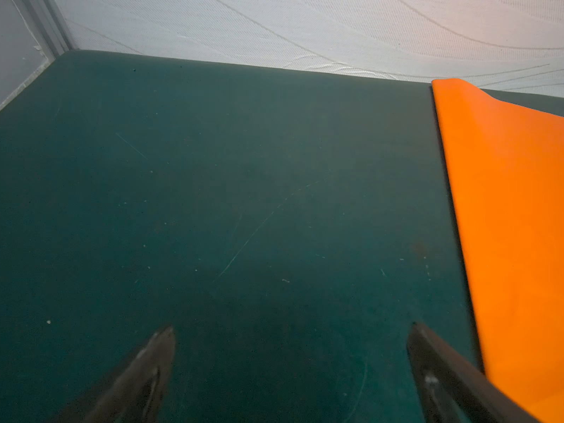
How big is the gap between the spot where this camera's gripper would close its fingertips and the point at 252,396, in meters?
0.066

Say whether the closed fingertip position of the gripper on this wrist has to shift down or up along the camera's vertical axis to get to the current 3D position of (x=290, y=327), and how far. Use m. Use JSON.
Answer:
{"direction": "down", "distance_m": 0.023}

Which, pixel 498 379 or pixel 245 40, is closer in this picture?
pixel 498 379

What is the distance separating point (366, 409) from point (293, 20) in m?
0.393

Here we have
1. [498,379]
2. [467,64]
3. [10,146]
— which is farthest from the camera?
[467,64]

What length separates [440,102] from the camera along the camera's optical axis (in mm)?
337

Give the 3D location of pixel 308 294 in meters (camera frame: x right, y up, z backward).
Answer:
(0.019, -0.055, -0.170)

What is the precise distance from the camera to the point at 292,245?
0.625 feet

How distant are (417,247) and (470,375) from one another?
14.8 centimetres

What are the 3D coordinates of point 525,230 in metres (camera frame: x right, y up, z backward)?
(0.233, -0.017, -0.218)

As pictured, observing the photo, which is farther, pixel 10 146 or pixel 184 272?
pixel 10 146

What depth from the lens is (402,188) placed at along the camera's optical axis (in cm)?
23.6

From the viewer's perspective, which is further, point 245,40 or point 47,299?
point 245,40

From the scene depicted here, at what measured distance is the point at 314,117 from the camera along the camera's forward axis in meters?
0.292

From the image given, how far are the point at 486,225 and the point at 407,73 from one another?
0.267 m

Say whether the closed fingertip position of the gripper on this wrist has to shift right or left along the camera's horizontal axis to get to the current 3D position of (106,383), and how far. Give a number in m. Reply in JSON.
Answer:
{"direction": "left", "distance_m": 0.051}

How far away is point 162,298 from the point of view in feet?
0.530

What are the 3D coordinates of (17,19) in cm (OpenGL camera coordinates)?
(-32.2, 21.9, -29.4)

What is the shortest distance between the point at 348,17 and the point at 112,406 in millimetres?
409

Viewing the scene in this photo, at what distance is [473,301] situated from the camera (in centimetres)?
17.4

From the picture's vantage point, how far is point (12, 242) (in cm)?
17.5

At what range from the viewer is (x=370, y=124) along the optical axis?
29.4 centimetres

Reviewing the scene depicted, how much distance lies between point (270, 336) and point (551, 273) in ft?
0.791

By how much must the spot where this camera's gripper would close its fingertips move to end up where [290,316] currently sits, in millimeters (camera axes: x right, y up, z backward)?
(3, -18, -66)

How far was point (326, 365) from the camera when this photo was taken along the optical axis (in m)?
0.147

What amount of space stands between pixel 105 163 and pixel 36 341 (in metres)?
0.138

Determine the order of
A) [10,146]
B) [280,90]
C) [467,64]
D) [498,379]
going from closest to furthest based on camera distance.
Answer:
[498,379] → [10,146] → [280,90] → [467,64]
